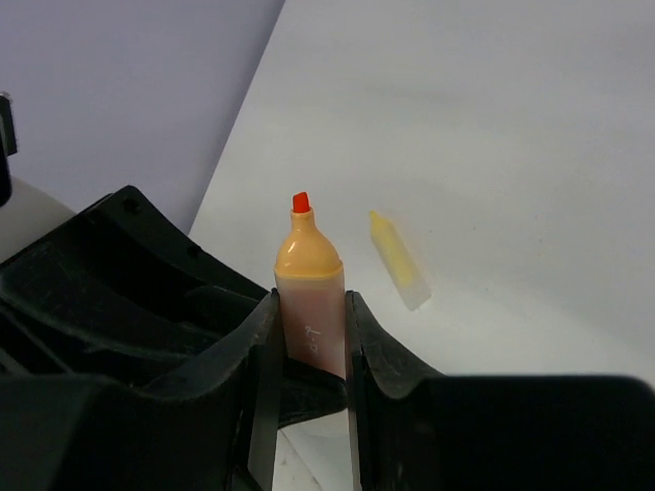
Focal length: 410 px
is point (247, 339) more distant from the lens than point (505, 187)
nope
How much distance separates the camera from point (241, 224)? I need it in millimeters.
572
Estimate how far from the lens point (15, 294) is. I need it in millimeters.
133
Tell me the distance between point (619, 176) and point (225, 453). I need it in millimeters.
273
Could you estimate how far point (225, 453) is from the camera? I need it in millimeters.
64
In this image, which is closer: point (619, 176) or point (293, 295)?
point (293, 295)
